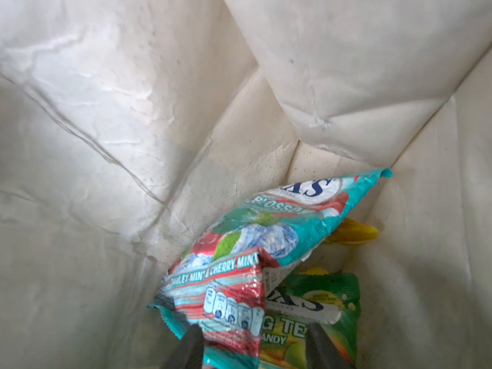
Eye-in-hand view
Query: How close are the fingertips to the green-yellow packet at pixel column 317, row 307, distance-wise?
1. 2.1 in 2. 3.3 in
Result: 2
Query: What's the vertical misalignment between the gripper heading and the blue-red packet at pixel column 256, row 246, seen in the wrist cam?
Result: Up by 0.6 in.
Query: Tell me the sideways distance I'd have to cover to line up with the blue-red packet at pixel column 256, row 246.
Result: Right by 0.1 in.
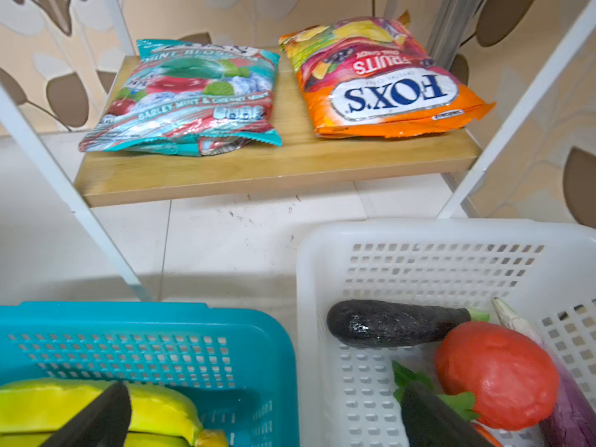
Query: How close are the fingertips to the purple eggplant at pixel column 585, row 437, distance-wise?
1. 10.4 in 2. 5.7 in
Result: 1
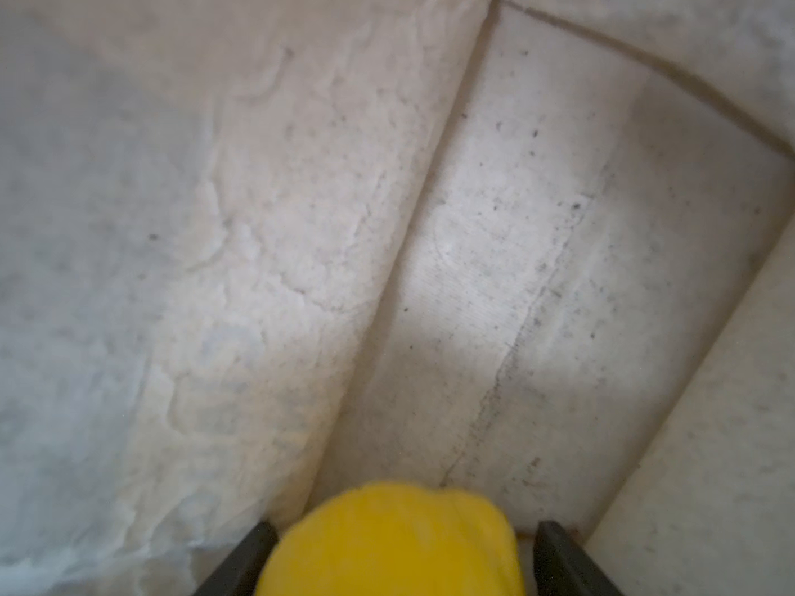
Query: How close are the fingertips to the bag at pixel column 527, row 263, distance-wise?
1. 6.6 in 2. 4.4 in 3. 2.9 in
Result: 3
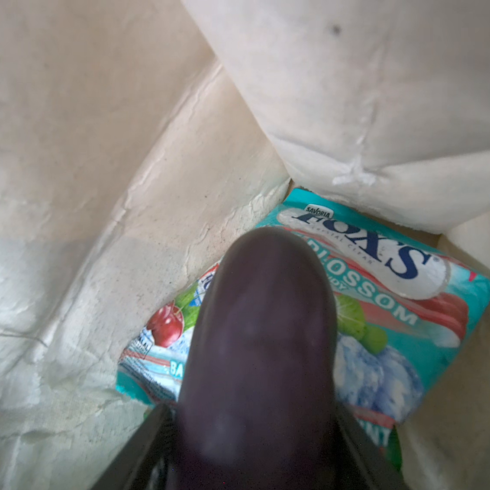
Query: How close are the fingertips to the dark purple eggplant at pixel column 260, row 350, distance-wise?
1. 1.0 in 2. 2.1 in 3. 1.4 in 4. 3.2 in
Result: 3
